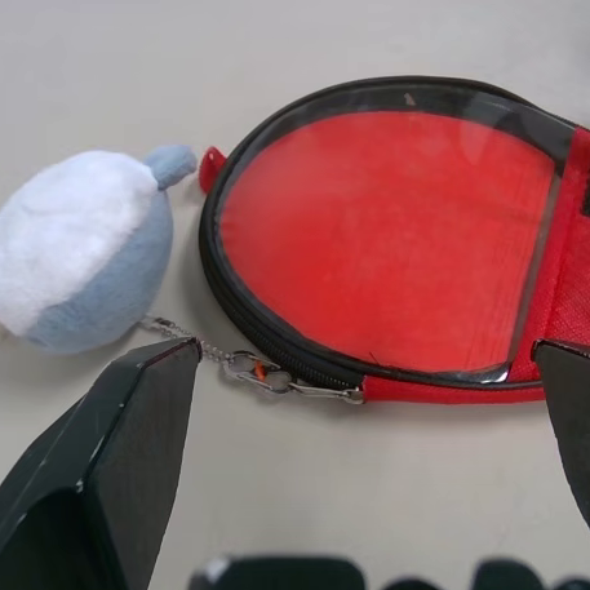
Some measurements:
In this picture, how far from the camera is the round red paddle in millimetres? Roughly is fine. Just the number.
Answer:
231
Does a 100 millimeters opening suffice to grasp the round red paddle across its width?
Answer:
nope
